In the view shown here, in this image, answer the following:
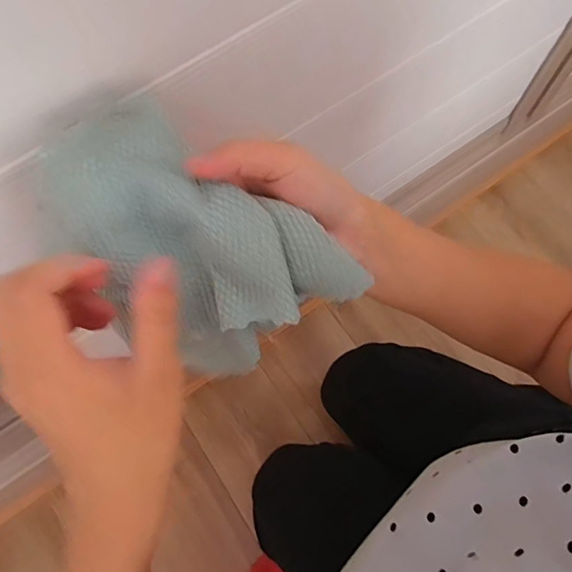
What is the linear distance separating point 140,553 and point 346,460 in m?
0.406

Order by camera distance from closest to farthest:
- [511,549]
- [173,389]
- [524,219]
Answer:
[173,389] → [511,549] → [524,219]

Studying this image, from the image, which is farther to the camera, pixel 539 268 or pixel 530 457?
pixel 539 268

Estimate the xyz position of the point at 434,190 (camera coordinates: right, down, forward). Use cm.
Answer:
(30.7, -19.7, 95.3)

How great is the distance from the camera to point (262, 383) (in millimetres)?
846

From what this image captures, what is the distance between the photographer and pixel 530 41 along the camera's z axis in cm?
68.2

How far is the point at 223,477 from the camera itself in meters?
0.807

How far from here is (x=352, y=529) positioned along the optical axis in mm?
557

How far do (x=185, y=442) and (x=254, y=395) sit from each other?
14.5 cm

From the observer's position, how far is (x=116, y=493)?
205 millimetres

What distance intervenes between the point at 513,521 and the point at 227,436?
63.9 centimetres

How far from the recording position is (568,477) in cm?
23.2

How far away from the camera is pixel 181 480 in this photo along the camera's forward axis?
2.638 feet

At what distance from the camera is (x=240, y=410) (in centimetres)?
83.8

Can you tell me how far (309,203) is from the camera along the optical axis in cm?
25.4

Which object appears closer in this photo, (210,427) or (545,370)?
(545,370)

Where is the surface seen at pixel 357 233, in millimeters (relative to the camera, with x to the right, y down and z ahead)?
(41, -30, 266)

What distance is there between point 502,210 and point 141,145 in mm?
851

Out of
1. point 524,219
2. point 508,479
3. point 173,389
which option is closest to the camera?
point 173,389

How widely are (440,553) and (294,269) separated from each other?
0.607 feet

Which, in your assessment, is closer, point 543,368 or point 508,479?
point 508,479

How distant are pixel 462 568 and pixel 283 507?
32.7cm

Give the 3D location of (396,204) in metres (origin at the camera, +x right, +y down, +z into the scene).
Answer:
(0.237, -0.175, 0.992)
